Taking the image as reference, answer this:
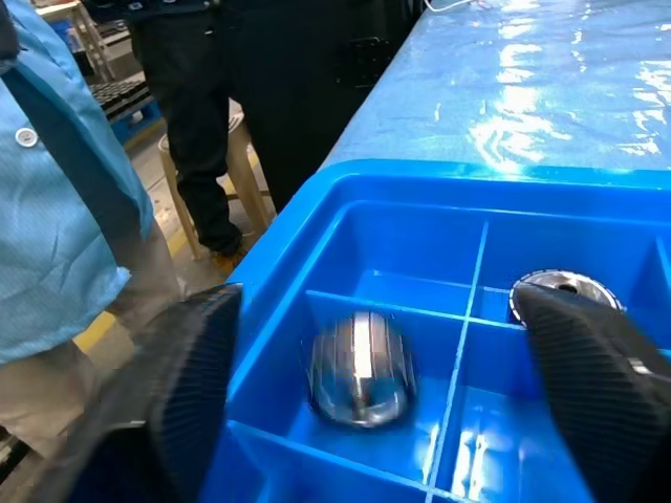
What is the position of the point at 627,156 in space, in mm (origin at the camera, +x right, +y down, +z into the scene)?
(185, -59, 251)

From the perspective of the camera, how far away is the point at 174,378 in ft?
0.21

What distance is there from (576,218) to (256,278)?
0.11 metres

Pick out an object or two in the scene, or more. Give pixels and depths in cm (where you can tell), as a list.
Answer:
- stool (245, 178): 125.4 cm
- blue shirt (52, 210): 43.7 cm
- roller (359, 369)

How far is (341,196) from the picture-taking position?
174 millimetres

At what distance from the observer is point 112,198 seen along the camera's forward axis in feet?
1.94

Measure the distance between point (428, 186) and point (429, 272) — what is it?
42 millimetres

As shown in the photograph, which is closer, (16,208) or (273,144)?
(16,208)

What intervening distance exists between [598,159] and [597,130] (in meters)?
0.04

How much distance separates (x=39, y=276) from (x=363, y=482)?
0.46 metres

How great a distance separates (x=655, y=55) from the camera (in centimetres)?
37.6

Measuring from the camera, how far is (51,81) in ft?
1.47

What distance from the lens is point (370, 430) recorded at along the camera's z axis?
0.458 feet

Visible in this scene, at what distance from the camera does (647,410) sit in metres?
0.06

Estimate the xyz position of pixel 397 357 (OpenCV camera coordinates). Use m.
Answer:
(0.022, 0.035, 0.135)

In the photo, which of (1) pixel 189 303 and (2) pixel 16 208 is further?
(2) pixel 16 208

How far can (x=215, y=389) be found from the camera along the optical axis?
8.0 centimetres

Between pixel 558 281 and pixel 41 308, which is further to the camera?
pixel 41 308
